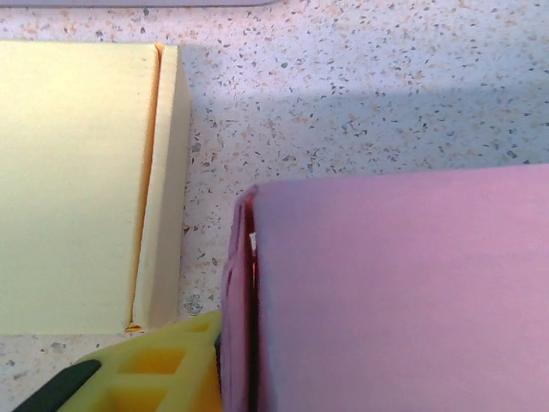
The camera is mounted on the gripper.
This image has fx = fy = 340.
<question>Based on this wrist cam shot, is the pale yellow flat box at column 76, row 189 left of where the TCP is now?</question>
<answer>Yes.</answer>
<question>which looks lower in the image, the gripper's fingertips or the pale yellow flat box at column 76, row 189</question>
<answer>The gripper's fingertips.</answer>
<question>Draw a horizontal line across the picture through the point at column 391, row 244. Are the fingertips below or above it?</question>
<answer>Below.</answer>
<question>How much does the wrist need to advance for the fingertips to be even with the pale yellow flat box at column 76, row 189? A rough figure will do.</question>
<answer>3cm.</answer>
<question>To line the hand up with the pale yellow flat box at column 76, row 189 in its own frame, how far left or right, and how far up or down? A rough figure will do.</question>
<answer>7cm to the left, 3cm up.</answer>
